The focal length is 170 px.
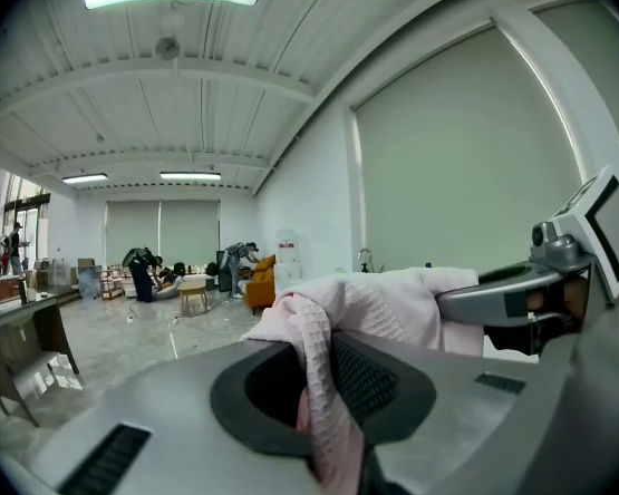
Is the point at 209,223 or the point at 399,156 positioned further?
the point at 209,223

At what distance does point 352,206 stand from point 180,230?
13.260 feet

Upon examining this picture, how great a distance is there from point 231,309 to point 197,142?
9.751ft

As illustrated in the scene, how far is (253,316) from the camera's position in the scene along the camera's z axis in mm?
2545

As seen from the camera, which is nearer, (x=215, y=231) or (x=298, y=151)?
(x=298, y=151)

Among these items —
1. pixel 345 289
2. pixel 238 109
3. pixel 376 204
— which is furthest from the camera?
pixel 238 109

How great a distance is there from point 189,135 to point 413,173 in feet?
10.182

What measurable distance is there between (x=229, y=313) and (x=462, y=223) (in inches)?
125.18

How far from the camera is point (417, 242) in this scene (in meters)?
1.050

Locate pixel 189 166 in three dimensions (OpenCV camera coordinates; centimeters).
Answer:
(-235.2, -156.4, 272.6)

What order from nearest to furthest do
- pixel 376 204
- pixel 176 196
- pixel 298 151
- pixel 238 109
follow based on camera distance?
pixel 376 204, pixel 238 109, pixel 298 151, pixel 176 196

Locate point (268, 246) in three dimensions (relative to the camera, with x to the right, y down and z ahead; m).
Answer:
(-0.937, -0.013, 3.775)

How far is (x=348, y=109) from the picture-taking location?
1478 mm

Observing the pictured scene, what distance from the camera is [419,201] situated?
3.341 ft

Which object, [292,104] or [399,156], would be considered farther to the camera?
[292,104]

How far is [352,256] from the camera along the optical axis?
1.441m

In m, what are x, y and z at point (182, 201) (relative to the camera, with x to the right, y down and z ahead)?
(-3.092, -1.119, 3.508)

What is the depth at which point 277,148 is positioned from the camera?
8.694 ft

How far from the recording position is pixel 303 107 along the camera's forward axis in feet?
5.907

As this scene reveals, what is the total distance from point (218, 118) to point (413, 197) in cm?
261.6

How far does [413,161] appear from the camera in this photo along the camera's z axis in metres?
1.030

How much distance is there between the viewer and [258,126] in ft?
7.129

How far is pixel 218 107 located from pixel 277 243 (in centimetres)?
198.6
